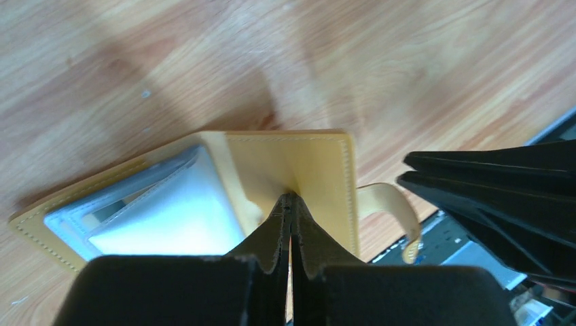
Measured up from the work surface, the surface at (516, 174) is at 8.5 centimetres.
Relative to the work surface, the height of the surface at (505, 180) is 8.2 centimetres.
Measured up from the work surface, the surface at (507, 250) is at 9.4 centimetres.
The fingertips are 3.3 centimetres off the work surface.
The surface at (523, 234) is 9.8 centimetres above the work surface.
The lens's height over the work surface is 13.4 centimetres.
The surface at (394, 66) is 0.0 centimetres above the work surface.
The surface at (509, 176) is 8.3 centimetres above the work surface.
